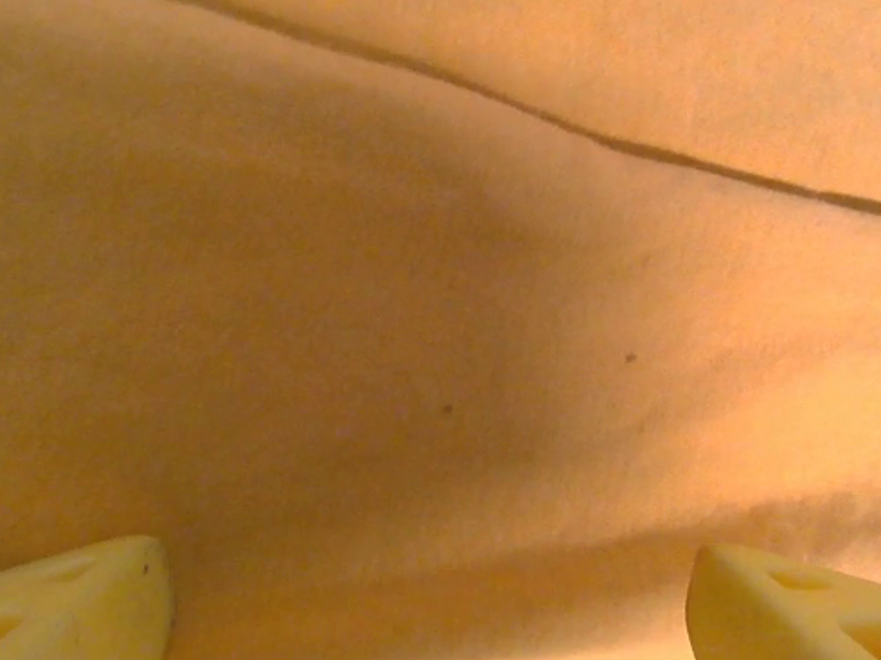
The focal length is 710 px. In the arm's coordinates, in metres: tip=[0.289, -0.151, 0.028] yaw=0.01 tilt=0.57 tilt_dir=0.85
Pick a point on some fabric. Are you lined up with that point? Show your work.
Fabric: at (430, 365)
Going straight down, the gripper lands at: (400, 548)
Error right in the picture ≈ 0.005 m
Error up in the picture ≈ 0.027 m
Picture right, in the arm's axes = (cos(yaw), sin(yaw)) = (cos(0.01), sin(0.01)) = (1.000, 0.010)
Picture up, in the arm's axes = (-sin(yaw), cos(yaw)) = (-0.010, 1.000)
Move = error right * picture right + error up * picture up = 0.005 * (1.000, 0.010) + 0.027 * (-0.010, 1.000) = (0.005, 0.027) m
Target = tip + move = (0.289, -0.151) + (0.005, 0.027) = (0.294, -0.124) m
Length of the move = sqrt(0.005^2 + 0.027^2) = 0.027 m
Lined up (within 0.02 m)? 0.027 >= 0.02, so no
